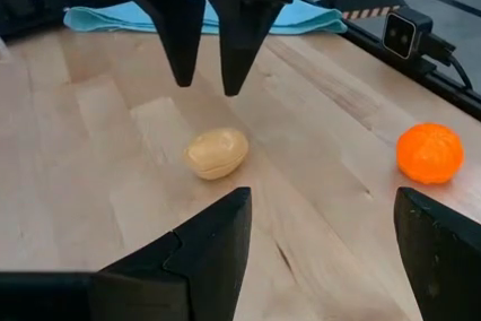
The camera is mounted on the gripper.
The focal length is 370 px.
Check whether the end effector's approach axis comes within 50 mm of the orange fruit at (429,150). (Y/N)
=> N.
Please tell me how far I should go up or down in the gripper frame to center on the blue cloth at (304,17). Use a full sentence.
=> The TCP, moving up or down in gripper coordinates to center on the blue cloth at (304,17), needs to go 0.041 m up.
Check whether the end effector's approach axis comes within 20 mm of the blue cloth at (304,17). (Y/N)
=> N.
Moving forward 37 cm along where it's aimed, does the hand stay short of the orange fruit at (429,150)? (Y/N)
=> N.
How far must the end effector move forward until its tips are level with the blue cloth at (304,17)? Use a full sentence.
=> To be level with the blue cloth at (304,17), the gripper must still advance 0.437 m.
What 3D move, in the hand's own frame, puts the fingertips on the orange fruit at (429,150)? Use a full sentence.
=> Using the gripper's own axes, the move from the fingertips to the orange fruit at (429,150) is 0.098 m right, 0.051 m down and 0.171 m forward.
